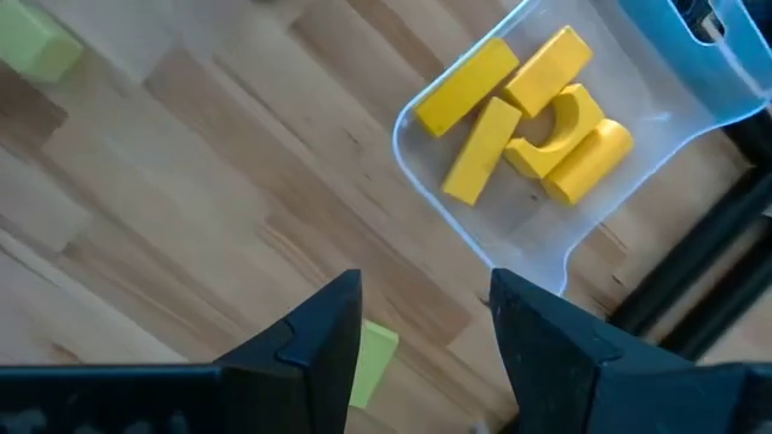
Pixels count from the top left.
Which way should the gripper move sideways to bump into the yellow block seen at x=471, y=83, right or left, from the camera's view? right
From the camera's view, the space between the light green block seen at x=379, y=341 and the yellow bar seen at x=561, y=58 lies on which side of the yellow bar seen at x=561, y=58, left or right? left
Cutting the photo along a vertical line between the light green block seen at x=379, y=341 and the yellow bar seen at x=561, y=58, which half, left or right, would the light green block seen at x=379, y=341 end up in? left
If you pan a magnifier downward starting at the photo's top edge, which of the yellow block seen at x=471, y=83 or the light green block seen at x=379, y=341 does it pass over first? the yellow block
